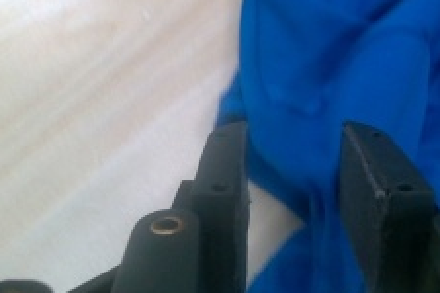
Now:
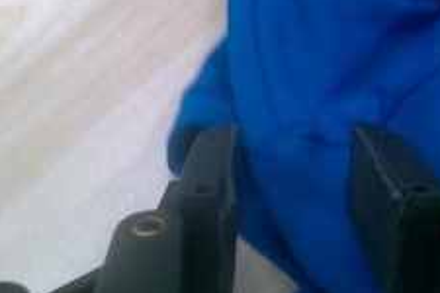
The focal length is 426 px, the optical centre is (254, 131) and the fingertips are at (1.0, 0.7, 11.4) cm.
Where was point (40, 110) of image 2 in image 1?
[127, 97]
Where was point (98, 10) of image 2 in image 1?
[168, 29]
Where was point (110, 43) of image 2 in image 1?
[177, 52]
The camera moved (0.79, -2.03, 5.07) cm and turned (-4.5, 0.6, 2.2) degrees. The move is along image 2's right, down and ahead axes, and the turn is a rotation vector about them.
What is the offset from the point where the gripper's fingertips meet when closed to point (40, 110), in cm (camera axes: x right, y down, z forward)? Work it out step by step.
In image 1: (127, 97)
Lens distortion: small
Without the rotation = (127, 97) rotated by (4.5, -0.6, -2.2) degrees = (119, 68)
Disparity in x = 119 - 40 = 79 px
Pixels from centre = 119 - 254 = -135 px
Depth = (focal length * move right - pixels from centre * move ahead) / disparity = (426 * 0.79 - (-135) * 5.07) / 79 = (336.54 - (-684.45)) / 79 = 1020.99 / 79 = 12.9 cm
Right of the camera = (x - centre x) * depth / focal length = (40 - 254) * 12.9 / 426 = -6.5 cm
Down from the camera = (y - centre y) * depth / focal length = (110 - 131) * 12.9 / 426 = -0.6 cm
Offset = (right, down, depth) - fingertips = (-6.5, -0.6, 12.9) - (1.0, 0.7, 11.4) = (-7.5, -1.3, 1.5) cm
Between the fingers? no
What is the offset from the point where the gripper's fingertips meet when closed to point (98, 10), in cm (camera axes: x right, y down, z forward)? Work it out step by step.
In image 1: (168, 29)
Lens distortion: small
Without the rotation = (168, 29) rotated by (4.5, -0.6, -2.2) degrees = (157, -4)
Disparity in x = 157 - 98 = 59 px
Pixels from centre = 157 - 254 = -97 px
Depth = (focal length * move right - pixels from centre * move ahead) / disparity = (426 * 0.79 - (-97) * 5.07) / 59 = (336.54 - (-491.79)) / 59 = 828.33 / 59 = 14.0 cm
Right of the camera = (x - centre x) * depth / focal length = (98 - 254) * 14.0 / 426 = -5.1 cm
Down from the camera = (y - centre y) * depth / focal length = (10 - 131) * 14.0 / 426 = -4.0 cm
Offset = (right, down, depth) - fingertips = (-5.1, -4.0, 14.0) - (1.0, 0.7, 11.4) = (-6.1, -4.7, 2.6) cm
Between the fingers? no
